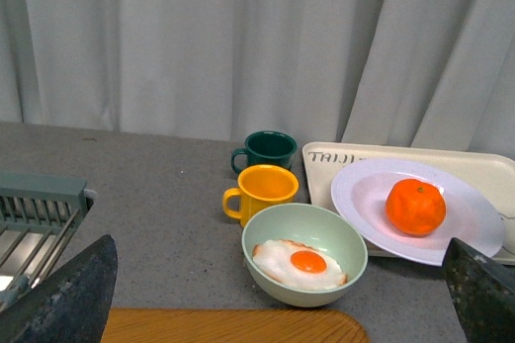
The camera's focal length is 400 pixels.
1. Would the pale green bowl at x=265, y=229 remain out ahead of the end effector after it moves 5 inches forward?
yep
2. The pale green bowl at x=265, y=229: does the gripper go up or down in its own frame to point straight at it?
down
